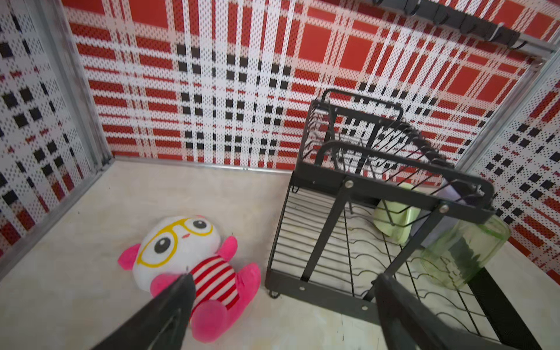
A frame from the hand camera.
Question: Checking: how far is point <70, 154> from point <418, 109>? Measure in mm.
Answer: 959

Question: How far from the camera would you say point <305, 22> is? Measure in mm.
Answer: 454

Question: Please estimate how far point <55, 57> lies from point <60, 49>. Measure in mm.
Answer: 17

Question: What's the camera's distance to point <79, 199>? Measure in mm.
Answer: 419

Question: Estimate the depth separation of point <60, 49> relative to point <430, 313>. Measure in mm.
Answer: 325

Question: Depth-wise, which is further back, point <418, 109> or point <55, 57>?
Answer: point <418, 109>

Question: How far do you reckon point <305, 22> is from point <79, 199>? Measure in mm.
Answer: 617

Question: Guess how far point <70, 154> is from the lens. Measure in mm.
Answer: 460

